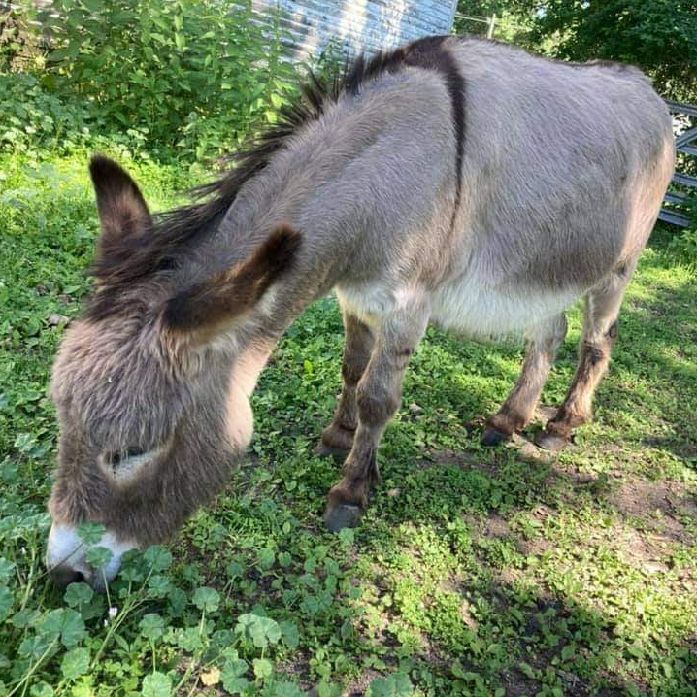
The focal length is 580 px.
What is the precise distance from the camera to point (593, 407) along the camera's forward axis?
13.8 feet

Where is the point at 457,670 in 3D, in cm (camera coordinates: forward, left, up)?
(219, -41, -121)

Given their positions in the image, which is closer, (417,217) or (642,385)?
(417,217)

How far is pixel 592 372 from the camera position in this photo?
388 centimetres

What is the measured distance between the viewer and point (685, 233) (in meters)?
8.02

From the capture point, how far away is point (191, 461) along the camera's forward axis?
2.02m

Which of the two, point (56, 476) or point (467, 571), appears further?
point (467, 571)

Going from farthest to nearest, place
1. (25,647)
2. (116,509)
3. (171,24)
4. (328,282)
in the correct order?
(171,24) → (328,282) → (116,509) → (25,647)

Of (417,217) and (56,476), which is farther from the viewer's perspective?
(417,217)

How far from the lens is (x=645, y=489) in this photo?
3.48 metres

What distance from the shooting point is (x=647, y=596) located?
273cm

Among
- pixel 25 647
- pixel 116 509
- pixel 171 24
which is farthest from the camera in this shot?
pixel 171 24

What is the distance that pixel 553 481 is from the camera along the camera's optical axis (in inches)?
136

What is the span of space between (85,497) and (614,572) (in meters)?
2.44

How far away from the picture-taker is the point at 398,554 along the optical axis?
2.71 metres

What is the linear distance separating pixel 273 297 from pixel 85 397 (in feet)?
2.22

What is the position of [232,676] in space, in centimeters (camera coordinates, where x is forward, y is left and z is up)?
(169, 34, -95)

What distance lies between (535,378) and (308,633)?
2252mm

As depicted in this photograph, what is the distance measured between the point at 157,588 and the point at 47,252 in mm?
3399

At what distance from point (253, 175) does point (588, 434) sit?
2.83m

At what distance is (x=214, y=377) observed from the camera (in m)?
1.99

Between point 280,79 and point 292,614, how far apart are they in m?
5.97

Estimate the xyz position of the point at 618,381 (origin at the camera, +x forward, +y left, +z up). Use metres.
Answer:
(4.59, -2.13, -0.26)
